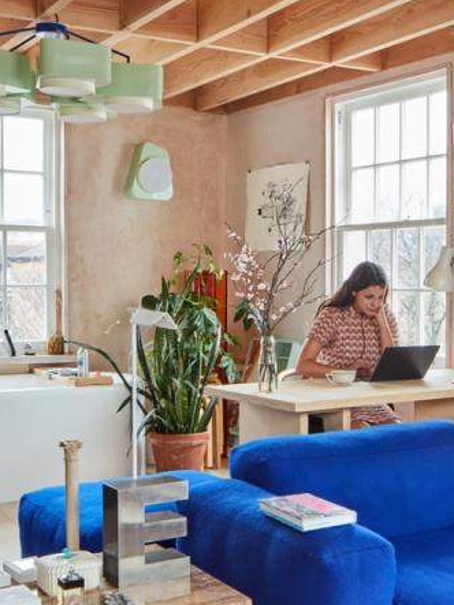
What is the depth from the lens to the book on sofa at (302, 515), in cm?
292.2
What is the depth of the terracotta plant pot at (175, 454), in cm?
584.0
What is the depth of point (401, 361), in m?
4.82
